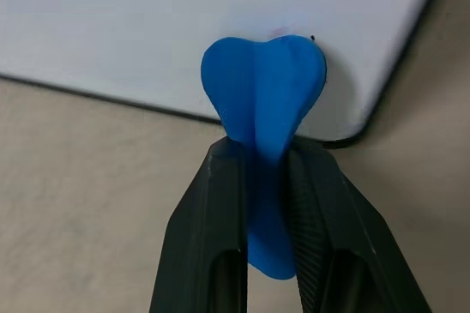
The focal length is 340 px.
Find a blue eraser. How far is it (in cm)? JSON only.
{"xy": [262, 87], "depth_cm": 9.0}
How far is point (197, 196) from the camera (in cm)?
7.0
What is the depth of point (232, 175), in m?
0.072
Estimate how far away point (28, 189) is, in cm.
14.0
